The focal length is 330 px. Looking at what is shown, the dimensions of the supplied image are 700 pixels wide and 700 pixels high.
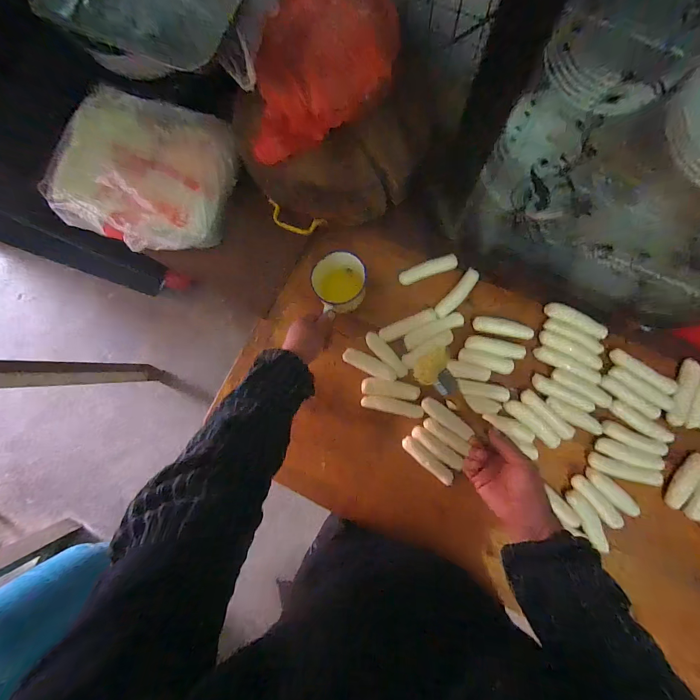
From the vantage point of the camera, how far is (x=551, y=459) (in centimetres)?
58.8

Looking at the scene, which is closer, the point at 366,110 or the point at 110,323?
the point at 366,110

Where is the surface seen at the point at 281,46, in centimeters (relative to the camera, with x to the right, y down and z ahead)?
(-10.8, -47.9, 51.8)

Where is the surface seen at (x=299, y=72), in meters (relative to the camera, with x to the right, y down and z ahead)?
(-0.081, -0.443, 0.524)

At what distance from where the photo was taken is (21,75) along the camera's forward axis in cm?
56.8

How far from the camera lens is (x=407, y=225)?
2.055 ft

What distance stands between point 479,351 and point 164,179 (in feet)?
2.151

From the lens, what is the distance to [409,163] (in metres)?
0.588

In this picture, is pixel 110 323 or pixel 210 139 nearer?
pixel 210 139

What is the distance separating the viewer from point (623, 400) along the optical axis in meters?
0.588

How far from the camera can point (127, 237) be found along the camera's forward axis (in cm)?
61.9

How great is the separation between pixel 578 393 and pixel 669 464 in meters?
0.196

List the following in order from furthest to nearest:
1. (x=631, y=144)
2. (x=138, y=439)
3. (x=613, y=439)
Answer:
(x=138, y=439), (x=613, y=439), (x=631, y=144)

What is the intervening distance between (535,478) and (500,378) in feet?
0.703

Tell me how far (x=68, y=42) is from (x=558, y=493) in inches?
45.72

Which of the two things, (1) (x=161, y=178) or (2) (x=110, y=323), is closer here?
(1) (x=161, y=178)

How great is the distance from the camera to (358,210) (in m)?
0.621

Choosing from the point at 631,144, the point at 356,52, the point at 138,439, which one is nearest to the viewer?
the point at 631,144

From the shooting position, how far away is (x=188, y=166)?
609 mm

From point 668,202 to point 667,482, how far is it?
468mm

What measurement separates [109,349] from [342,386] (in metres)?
1.544

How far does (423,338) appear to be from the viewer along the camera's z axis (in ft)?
2.002

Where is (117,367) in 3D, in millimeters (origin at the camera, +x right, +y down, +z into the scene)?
(-1163, 89, 1643)
